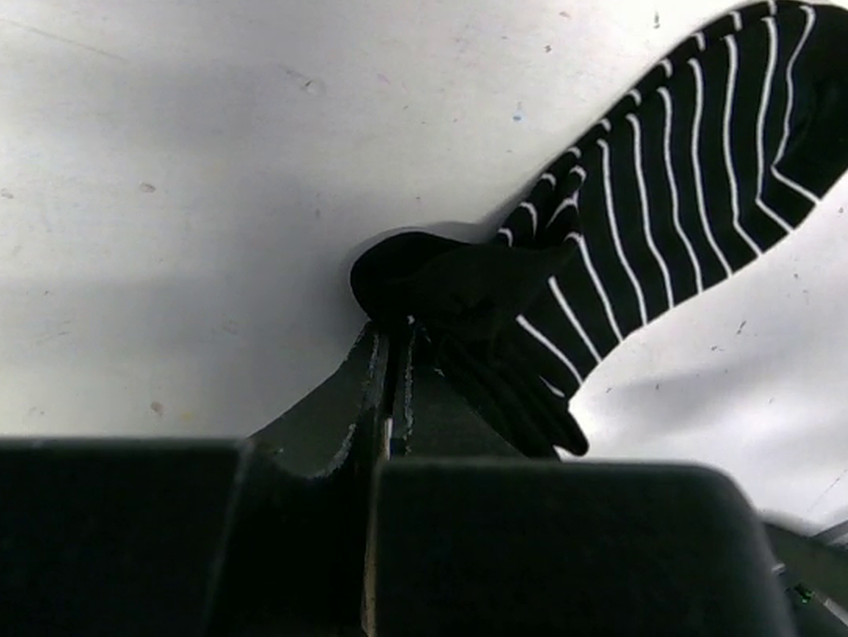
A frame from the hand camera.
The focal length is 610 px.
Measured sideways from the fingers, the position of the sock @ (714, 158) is 0.094 m right.
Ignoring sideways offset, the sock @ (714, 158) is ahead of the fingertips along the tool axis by 0.064 m.
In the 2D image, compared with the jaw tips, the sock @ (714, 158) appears higher.
